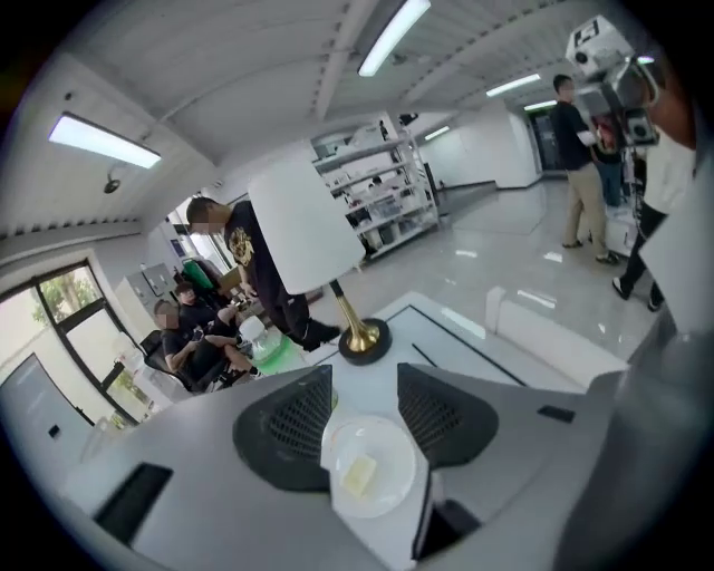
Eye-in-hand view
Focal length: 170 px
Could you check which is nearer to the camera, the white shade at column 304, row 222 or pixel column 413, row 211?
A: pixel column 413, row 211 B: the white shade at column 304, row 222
B: the white shade at column 304, row 222
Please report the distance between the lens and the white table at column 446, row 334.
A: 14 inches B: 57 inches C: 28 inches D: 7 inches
A: 14 inches
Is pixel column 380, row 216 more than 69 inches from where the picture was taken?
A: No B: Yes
B: Yes
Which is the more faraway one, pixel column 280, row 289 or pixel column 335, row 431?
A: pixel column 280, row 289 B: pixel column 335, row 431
A: pixel column 280, row 289
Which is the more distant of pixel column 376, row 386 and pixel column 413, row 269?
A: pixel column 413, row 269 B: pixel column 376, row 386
A: pixel column 413, row 269
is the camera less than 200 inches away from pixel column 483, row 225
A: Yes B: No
A: Yes
